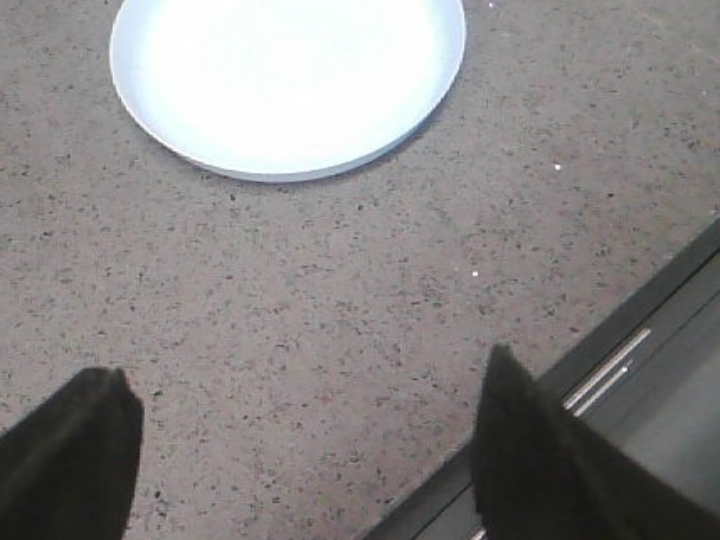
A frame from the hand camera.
**Question:** How far is the point at (461, 73) from where the picture was taken?
**Answer:** 42.6 cm

**Question:** The point at (285, 194) further away than the point at (434, 480)?
**Answer:** Yes

**Question:** is the point at (14, 138) further away than 20 cm from cam
**Answer:** Yes

**Question:** The point at (667, 164) from the point at (27, 201), distance?
**Answer:** 30.4 cm

**Question:** Let me know the depth of the point at (667, 164).
**Answer:** 39.5 cm

**Question:** i need the depth for the point at (396, 41)
**Answer:** 43.1 cm

**Question:** What distance separates the point at (27, 201) from the camera?
**Answer:** 39.2 cm

